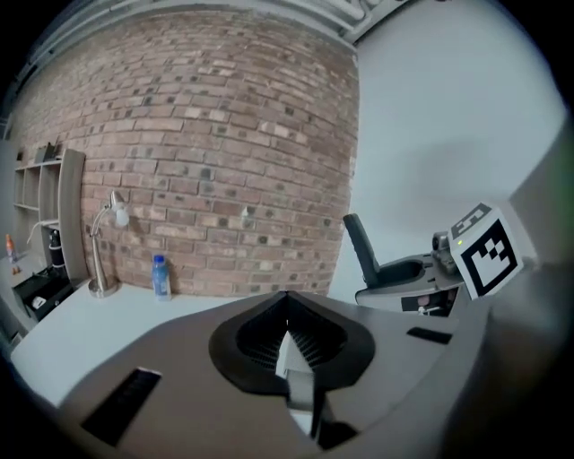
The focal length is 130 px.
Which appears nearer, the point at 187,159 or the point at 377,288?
the point at 377,288

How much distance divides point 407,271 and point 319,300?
0.570 ft

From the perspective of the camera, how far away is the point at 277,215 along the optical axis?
572 mm

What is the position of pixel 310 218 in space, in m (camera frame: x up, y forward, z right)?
(0.048, 0.630, 0.114)

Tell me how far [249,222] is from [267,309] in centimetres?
48.8

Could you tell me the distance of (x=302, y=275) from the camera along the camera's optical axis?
677mm

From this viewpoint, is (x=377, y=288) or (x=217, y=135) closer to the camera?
(x=377, y=288)

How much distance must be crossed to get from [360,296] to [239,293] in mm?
569

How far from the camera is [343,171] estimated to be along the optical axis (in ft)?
2.12

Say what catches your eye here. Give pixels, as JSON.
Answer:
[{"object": "desk lamp", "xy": [99, 264]}, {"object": "water bottle", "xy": [162, 277]}]

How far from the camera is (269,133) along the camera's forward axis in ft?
1.60

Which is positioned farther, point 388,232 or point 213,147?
point 388,232

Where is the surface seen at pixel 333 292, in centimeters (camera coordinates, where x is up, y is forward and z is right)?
(-38.1, 73.1, 27.5)

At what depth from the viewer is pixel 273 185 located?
541mm

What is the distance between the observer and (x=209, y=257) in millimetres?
504

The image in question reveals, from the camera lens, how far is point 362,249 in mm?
152

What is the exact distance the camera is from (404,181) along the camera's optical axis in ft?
1.40

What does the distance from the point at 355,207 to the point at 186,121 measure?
86.2 cm
